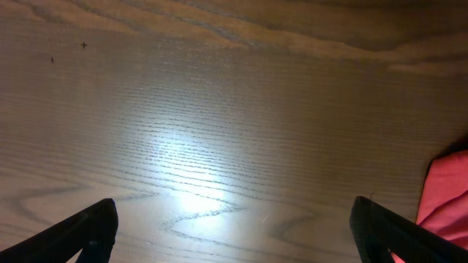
Would you say the coral-red garment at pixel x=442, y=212 is left or right of the gripper? Reply in plain English. -> Right!
